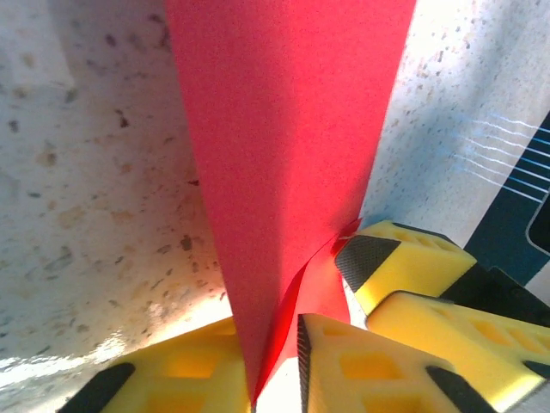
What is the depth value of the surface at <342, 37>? 3.3 inches
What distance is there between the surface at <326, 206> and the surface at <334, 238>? 0.8 inches
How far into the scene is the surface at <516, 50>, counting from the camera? 8.2 inches
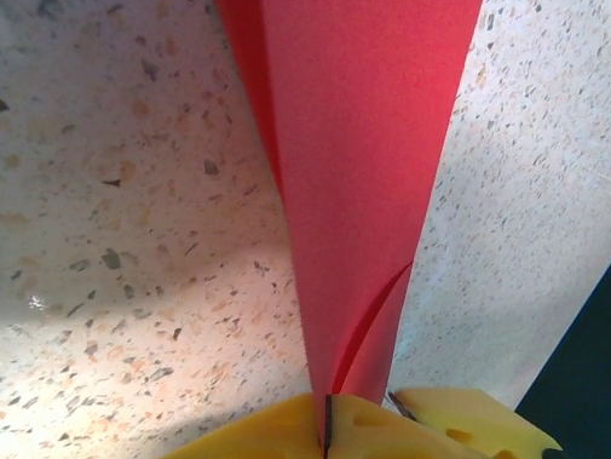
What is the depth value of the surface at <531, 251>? 11.2 inches
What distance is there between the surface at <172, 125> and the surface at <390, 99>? 2.2 inches
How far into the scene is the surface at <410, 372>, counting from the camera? 9.5 inches
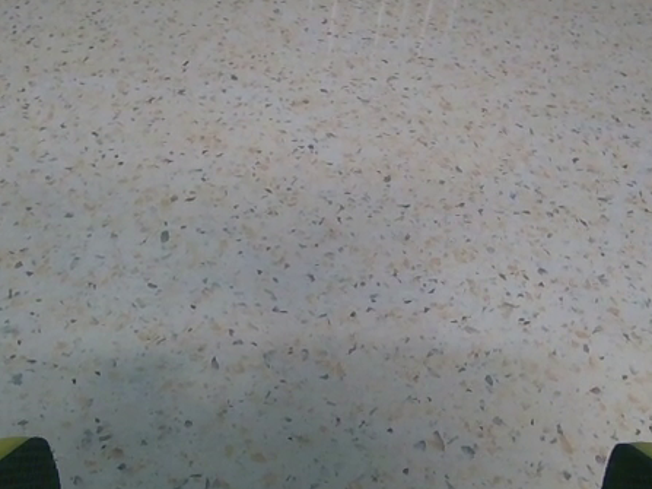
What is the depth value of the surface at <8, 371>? 6.8 inches
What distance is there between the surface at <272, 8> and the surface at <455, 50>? 4.2 inches
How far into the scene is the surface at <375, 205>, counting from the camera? 9.2 inches
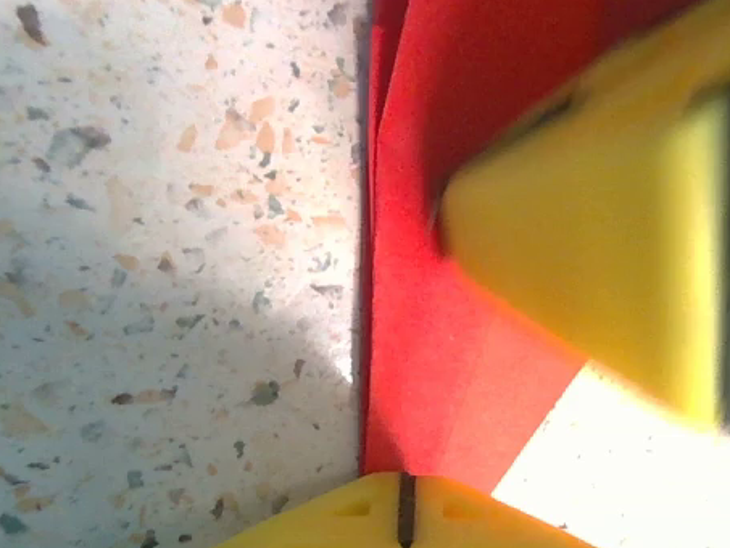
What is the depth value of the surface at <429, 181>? 3.4 inches
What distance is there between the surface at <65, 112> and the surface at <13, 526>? 1.8 inches
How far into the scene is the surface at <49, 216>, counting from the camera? 2.6 inches
